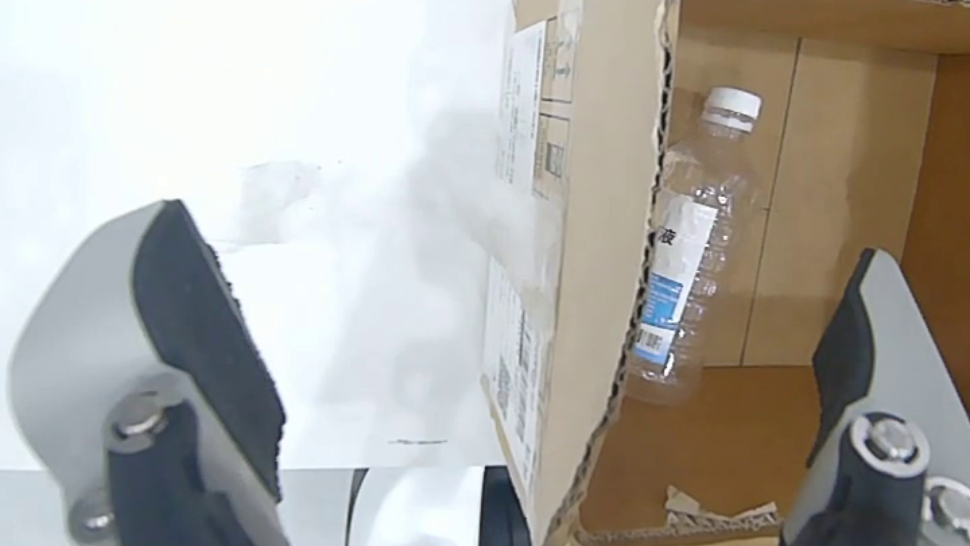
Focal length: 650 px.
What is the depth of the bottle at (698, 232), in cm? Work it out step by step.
Physical size ≈ 18.1 cm
Edges: (663, 404), (728, 88)
Apparent size = √((728 - 663)² + (404 - 88)²) = 323 px
Distance = focal length × physical size / apparent size = 650 × 18.1 / 323 = 36.4 cm
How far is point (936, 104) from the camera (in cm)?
43.1
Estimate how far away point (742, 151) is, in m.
0.38
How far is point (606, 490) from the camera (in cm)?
28.8
